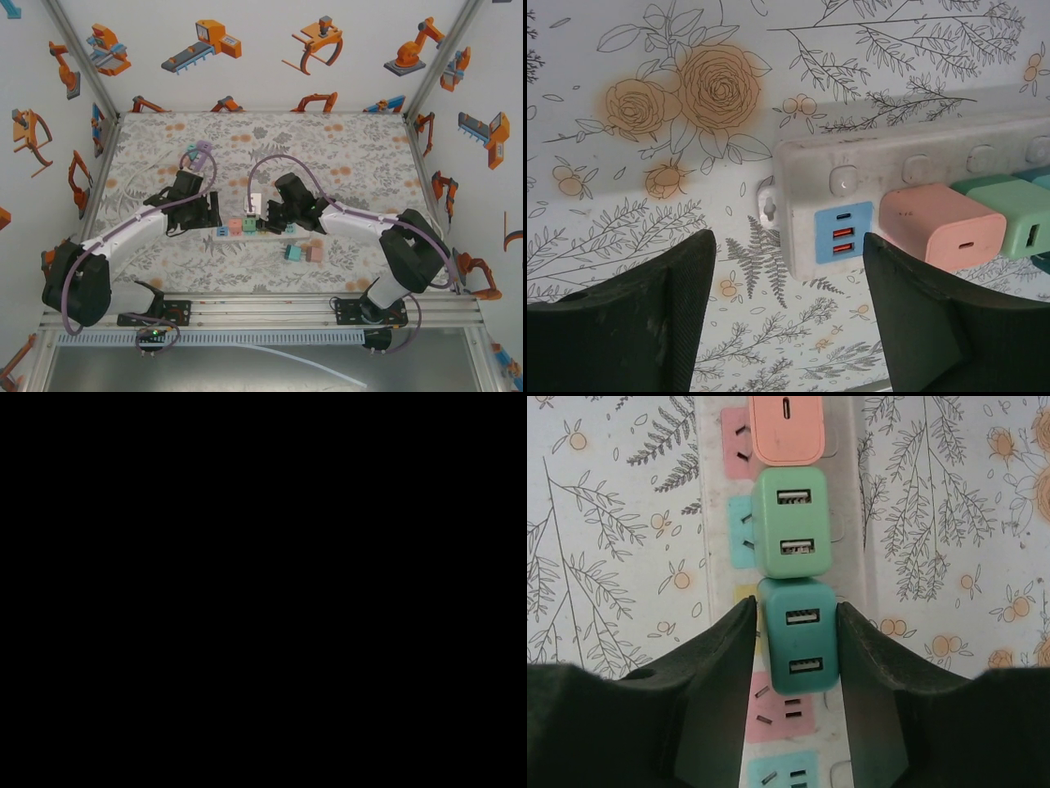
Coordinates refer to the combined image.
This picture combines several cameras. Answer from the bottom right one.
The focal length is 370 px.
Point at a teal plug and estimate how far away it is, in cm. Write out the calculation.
Position in the image: (796, 643)
Endpoints: (797, 579), (803, 693)
Size in the image = sqrt((803 - 797)**2 + (693 - 579)**2) = 114 px
Real size ~ 4.1 cm
Depth = focal length * real size / size in the image = 370 * 4.1 / 114 = 13.3 cm
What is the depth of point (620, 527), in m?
0.193
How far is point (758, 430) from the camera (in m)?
0.134
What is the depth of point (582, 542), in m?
0.190
